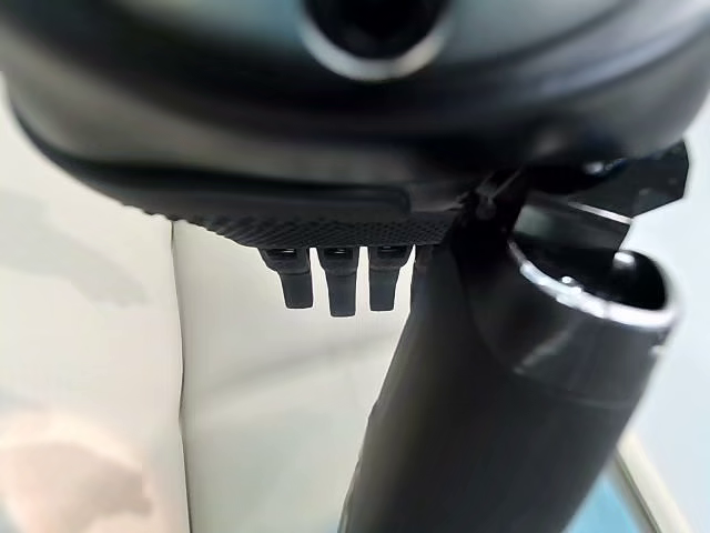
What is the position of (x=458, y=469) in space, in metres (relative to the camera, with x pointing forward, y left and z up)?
(0.068, -0.018, -0.038)

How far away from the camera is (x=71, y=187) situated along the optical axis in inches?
10.64

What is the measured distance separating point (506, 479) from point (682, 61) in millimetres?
71

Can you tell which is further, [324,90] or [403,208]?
[403,208]

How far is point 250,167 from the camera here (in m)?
0.056

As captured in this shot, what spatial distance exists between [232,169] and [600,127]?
57mm

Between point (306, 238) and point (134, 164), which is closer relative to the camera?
point (134, 164)

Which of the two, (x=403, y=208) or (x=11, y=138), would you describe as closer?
(x=403, y=208)

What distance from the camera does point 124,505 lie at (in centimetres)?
23.8

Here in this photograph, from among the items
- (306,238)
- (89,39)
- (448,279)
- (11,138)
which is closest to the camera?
(89,39)

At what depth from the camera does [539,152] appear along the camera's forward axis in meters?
0.052

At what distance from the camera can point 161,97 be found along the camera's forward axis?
4.8 centimetres

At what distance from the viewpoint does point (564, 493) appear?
6.4 centimetres

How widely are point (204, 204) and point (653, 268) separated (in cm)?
8.4

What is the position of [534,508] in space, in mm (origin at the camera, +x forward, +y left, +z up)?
(66, -32, -45)

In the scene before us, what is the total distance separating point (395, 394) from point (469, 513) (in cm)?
2.8

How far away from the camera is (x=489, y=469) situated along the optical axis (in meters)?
0.065

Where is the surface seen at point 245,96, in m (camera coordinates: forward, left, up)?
(0.047, 0.018, 0.026)

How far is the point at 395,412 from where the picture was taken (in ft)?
0.251

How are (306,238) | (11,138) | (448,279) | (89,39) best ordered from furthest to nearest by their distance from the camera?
(11,138), (306,238), (448,279), (89,39)

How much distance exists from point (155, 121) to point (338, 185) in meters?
0.029

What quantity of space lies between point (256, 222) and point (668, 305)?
80 millimetres

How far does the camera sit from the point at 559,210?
58 mm
